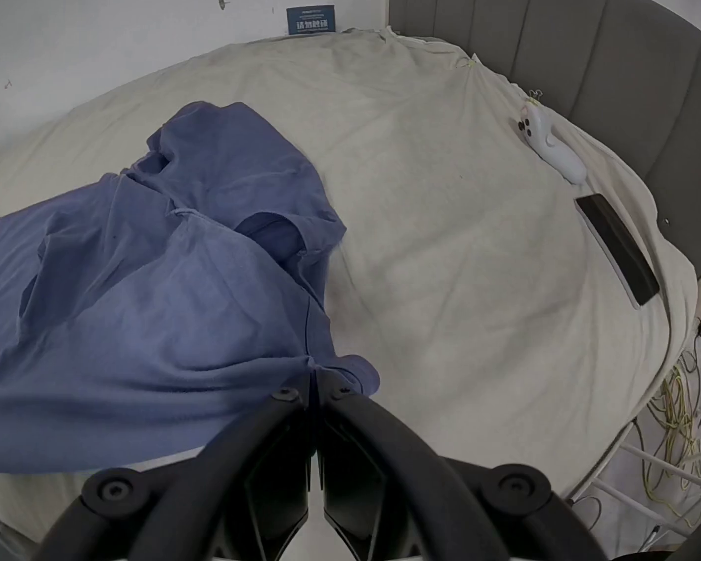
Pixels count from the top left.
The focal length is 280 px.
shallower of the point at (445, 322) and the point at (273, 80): The point at (445, 322)
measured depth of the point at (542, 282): 20.8 cm
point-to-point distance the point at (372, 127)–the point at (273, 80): 25.2 cm
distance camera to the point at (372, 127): 30.8 cm
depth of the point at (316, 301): 18.4 cm
